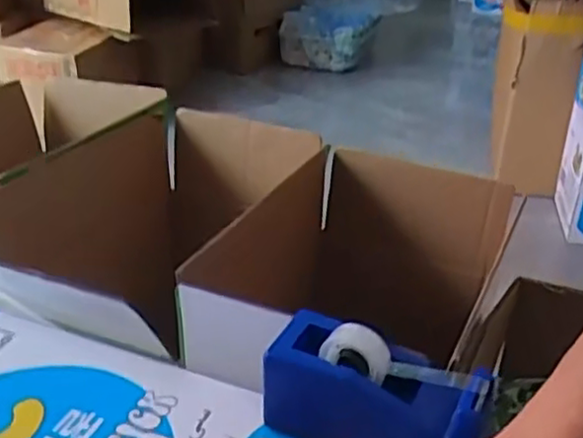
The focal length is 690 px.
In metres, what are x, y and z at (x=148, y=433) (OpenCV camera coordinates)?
(-0.101, 0.152, 0.489)

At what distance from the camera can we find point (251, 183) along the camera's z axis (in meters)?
0.932

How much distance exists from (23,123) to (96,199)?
0.533 ft

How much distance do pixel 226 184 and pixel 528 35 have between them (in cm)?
129.4

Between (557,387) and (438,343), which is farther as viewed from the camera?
(438,343)

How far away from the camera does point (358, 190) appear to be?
2.781 feet

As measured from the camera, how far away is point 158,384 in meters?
0.529

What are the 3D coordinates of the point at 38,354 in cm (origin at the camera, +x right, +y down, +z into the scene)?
(-20.4, 11.0, 56.4)

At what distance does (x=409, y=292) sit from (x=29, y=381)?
0.521 metres

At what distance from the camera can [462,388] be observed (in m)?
0.435

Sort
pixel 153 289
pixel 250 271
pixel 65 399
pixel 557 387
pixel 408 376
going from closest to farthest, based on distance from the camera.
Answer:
pixel 557 387
pixel 408 376
pixel 65 399
pixel 250 271
pixel 153 289

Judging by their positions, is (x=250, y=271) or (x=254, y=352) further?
(x=250, y=271)

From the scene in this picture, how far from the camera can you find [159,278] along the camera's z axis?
98.8 cm

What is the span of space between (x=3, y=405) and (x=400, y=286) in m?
0.537

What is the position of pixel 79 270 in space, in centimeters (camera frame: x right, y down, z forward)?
(-29.3, 7.2, 96.5)

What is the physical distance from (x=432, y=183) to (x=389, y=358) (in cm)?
44.1

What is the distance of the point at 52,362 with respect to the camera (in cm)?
55.9

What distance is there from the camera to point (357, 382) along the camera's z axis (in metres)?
0.451

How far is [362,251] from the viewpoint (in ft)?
2.928

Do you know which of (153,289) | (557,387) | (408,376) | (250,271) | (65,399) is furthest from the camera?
(153,289)

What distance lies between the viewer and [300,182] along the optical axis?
2.625 ft

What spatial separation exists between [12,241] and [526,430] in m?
0.716

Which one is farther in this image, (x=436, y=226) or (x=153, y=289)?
(x=153, y=289)
